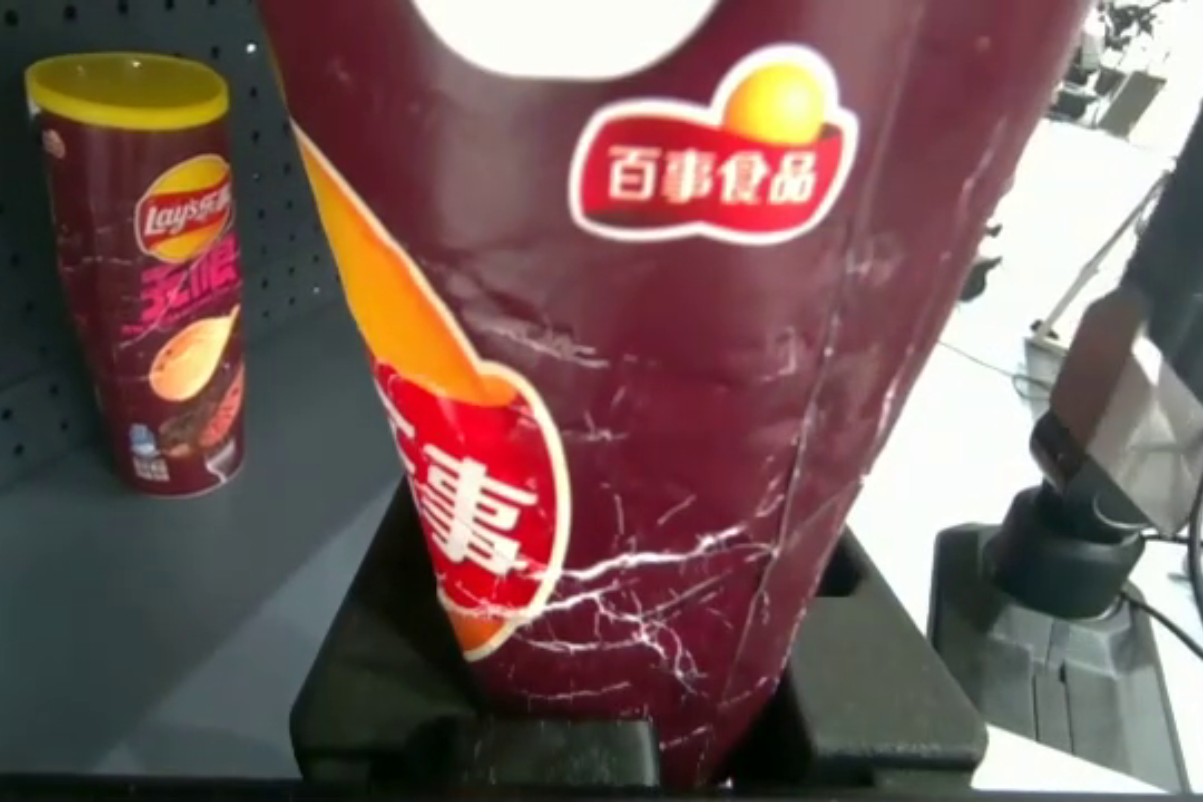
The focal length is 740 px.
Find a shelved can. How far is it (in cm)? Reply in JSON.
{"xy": [125, 108], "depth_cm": 27.1}
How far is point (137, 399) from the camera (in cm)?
34.0
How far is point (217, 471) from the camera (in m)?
0.39
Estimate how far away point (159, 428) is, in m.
0.35
